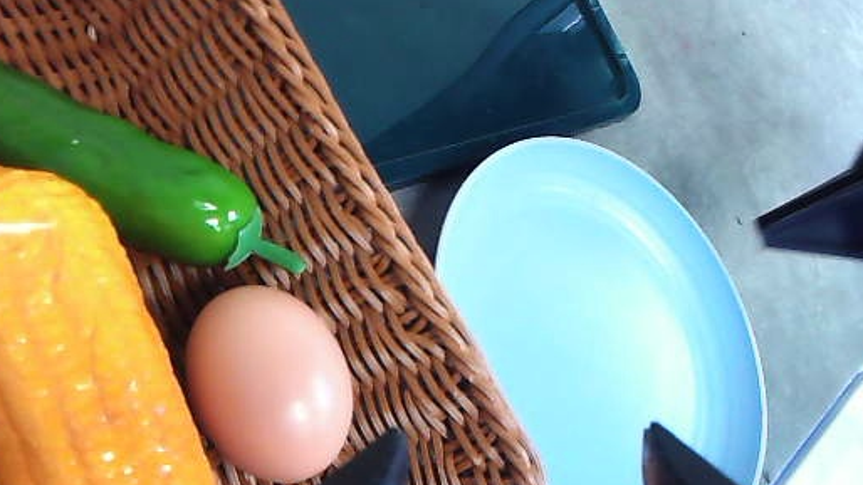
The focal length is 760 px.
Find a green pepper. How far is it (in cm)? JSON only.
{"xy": [120, 170], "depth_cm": 21.8}
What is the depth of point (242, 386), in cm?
21.2
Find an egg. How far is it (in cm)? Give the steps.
Location: (269, 380)
Edges: (236, 287), (301, 481)
Apparent span = sqrt((301 - 236)^2 + (481 - 287)^2) = 205 px
True span: about 6.0 cm
Distance = focal length * true span / apparent span = 760 * 6.0 / 205 = 22.2 cm
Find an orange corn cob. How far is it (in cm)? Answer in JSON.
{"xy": [86, 396], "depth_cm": 18.0}
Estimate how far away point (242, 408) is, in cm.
21.2
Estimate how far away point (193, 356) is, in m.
0.218
